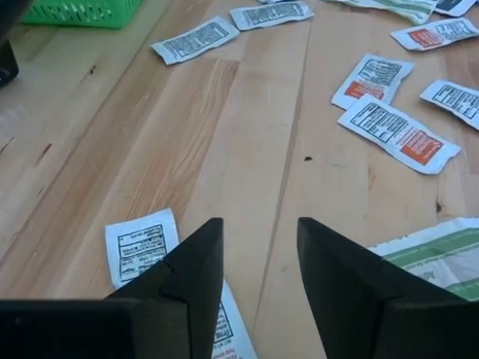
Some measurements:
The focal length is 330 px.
* **length estimate for the white packet located at 381,123:** 6.1 centimeters
